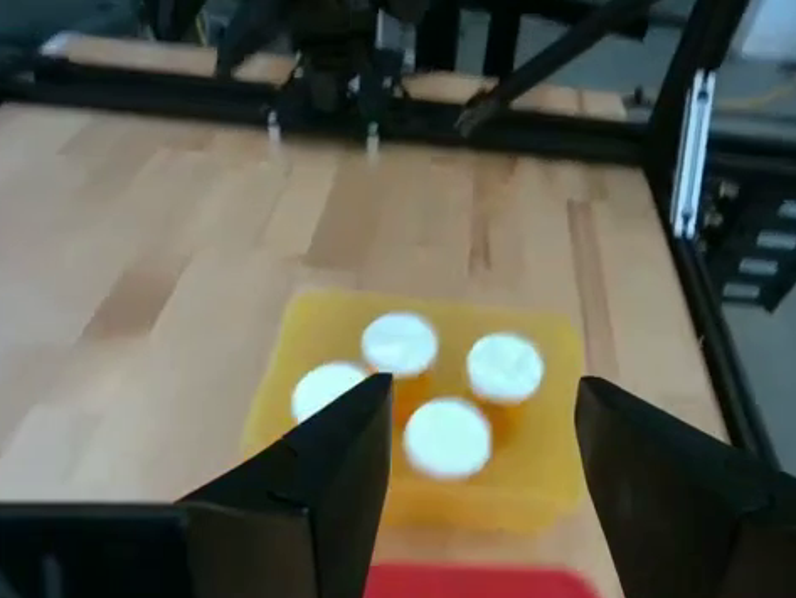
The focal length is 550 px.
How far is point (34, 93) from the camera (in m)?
0.60
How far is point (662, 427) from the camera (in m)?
0.08
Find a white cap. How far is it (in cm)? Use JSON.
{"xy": [450, 432], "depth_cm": 29.0}
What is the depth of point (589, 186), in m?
0.58
